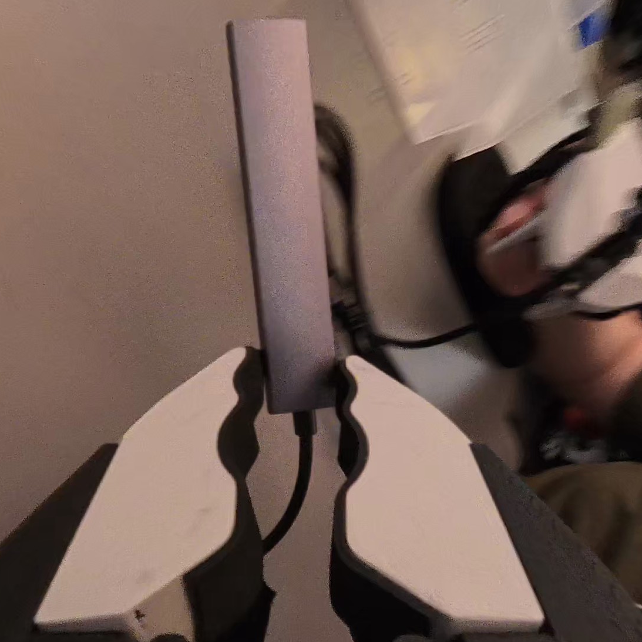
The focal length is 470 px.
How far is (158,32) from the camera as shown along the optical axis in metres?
0.211

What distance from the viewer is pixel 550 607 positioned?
0.198 ft

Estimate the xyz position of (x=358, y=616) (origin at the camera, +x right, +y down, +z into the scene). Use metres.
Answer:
(0.006, 0.046, 0.067)

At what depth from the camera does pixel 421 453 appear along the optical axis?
0.089 metres

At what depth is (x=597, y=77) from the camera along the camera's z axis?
0.866 meters

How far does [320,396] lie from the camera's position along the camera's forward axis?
139 millimetres

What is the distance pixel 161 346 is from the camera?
7.46 inches

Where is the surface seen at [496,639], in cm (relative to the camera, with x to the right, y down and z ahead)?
(2.3, 4.2, 5.6)

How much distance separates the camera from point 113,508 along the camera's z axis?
7.4 centimetres

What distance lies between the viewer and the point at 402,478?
8.2 centimetres

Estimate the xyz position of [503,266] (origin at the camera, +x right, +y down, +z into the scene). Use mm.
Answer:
(101, -26, 277)

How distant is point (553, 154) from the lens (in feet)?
0.792
